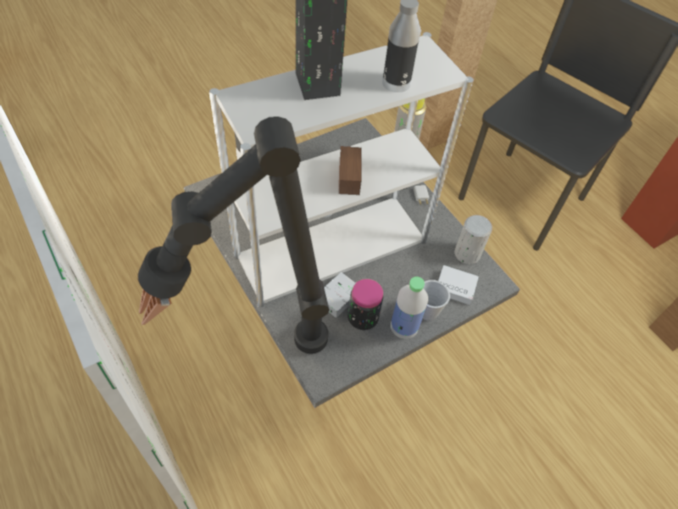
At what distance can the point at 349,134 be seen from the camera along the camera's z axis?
1.76 meters

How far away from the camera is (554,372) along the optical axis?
2.14 m

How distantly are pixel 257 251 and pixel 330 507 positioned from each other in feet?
3.28

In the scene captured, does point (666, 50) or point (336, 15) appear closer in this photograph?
point (336, 15)

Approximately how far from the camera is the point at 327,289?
1.41 meters

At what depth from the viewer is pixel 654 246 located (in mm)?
2483

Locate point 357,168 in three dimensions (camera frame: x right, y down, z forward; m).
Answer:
(0.038, -0.181, 1.263)

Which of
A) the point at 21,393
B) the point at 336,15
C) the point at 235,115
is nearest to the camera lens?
the point at 336,15

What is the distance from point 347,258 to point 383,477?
814mm

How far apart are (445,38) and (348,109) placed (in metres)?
1.44

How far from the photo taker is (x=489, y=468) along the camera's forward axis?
1931mm

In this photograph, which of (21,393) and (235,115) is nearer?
(235,115)

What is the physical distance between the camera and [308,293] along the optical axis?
116.1 cm

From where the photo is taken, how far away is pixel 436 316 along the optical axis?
140.3 cm

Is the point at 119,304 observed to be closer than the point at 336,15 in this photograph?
No

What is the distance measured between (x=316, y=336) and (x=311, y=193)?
31.0cm

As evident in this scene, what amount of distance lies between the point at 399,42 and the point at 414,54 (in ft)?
0.13

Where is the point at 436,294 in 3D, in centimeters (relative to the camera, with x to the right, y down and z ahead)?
(22.8, 9.5, 141.2)

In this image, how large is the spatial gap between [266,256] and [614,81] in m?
1.55

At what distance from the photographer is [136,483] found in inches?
72.65

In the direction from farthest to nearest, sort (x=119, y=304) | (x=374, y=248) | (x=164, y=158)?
(x=164, y=158) → (x=119, y=304) → (x=374, y=248)

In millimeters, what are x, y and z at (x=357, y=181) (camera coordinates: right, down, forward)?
(38, -150, 1245)

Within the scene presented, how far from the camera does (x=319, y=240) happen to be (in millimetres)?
1515
